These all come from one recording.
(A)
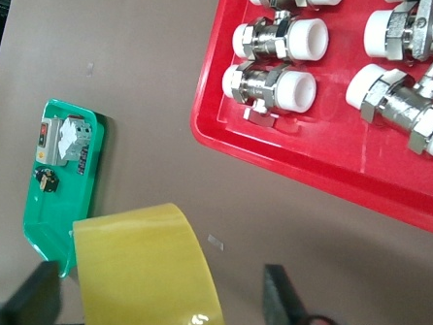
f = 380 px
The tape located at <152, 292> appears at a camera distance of 6.1 inches.
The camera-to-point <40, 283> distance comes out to 5.1 inches.
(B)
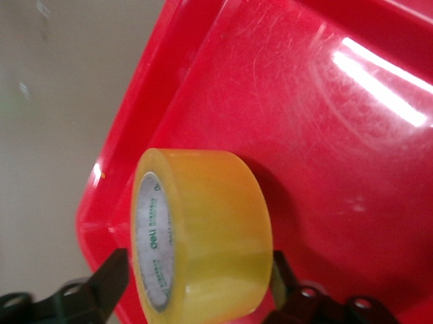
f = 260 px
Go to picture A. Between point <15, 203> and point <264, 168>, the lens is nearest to point <264, 168>.
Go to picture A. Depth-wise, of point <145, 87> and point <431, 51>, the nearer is point <431, 51>.
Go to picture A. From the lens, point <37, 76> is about 37.8 inches away.
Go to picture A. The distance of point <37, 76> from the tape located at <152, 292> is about 38.1 inches.
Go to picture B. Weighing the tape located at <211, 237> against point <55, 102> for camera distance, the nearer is the tape located at <211, 237>.
